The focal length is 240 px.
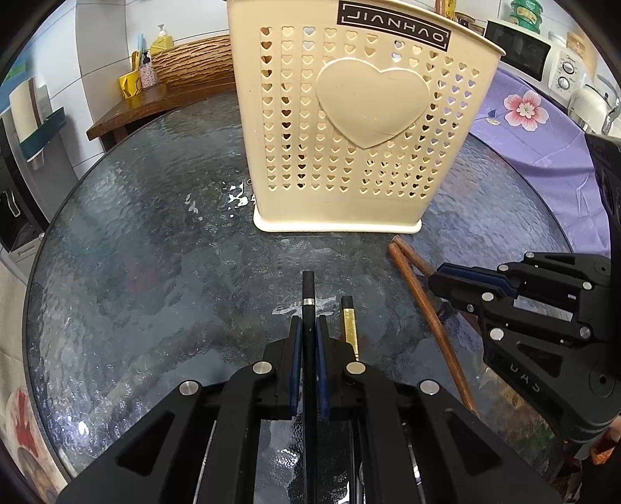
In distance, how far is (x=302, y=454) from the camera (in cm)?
9.2

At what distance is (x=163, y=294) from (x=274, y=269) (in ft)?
0.263

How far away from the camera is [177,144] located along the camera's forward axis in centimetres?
26.2

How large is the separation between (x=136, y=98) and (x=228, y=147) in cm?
70.2

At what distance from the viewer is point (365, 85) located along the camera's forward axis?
8.6cm

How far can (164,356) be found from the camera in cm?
11.5

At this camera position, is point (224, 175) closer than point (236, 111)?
Yes

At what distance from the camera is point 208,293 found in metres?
0.142

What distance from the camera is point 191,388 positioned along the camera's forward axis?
65 millimetres

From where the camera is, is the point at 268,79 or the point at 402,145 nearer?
the point at 268,79

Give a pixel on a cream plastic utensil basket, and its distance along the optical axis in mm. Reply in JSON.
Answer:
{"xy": [349, 128], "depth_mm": 107}

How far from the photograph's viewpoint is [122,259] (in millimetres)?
152

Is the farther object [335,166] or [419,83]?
[335,166]

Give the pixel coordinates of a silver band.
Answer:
(308, 302)

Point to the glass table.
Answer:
[163,233]

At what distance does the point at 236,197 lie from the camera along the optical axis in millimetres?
195

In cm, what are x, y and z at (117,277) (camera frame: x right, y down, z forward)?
(-15.1, 1.3, 14.1)

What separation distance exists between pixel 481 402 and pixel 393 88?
7.44 inches

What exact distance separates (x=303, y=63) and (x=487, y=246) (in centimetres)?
21.6

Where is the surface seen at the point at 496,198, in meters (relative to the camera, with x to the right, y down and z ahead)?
(0.246, -0.082, 0.236)
